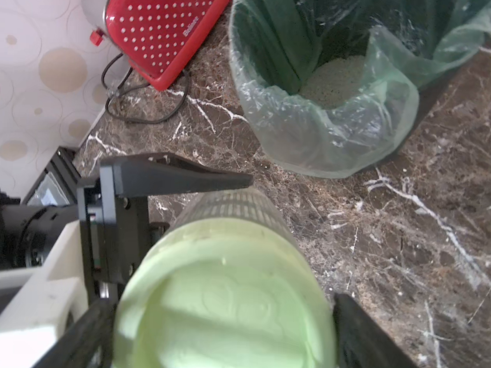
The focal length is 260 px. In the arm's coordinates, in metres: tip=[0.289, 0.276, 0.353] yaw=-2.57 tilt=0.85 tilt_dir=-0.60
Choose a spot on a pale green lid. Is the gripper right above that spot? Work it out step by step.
Pale green lid: at (222, 319)
Where the gripper would land: (224, 311)
Gap right in the image ≈ 0.003 m
Gap up in the image ≈ -0.001 m
Image right, in the arm's axes = (cos(yaw), sin(yaw)) = (cos(-2.57), sin(-2.57)) = (-0.841, -0.541)
Image up, in the arm's axes = (-sin(yaw), cos(yaw)) = (0.541, -0.841)
Move = gap right * image right + gap up * image up = 0.003 * (-0.841, -0.541) + (-0.001) * (0.541, -0.841) = (-0.003, -0.001) m
Target = tip + move = (0.289, 0.276) + (-0.003, -0.001) = (0.286, 0.275) m
Distance to move = sqrt((-0.003)^2 + (-0.001)^2) = 0.003 m
Lined up (within 0.02 m)? 0.003 < 0.02, so yes
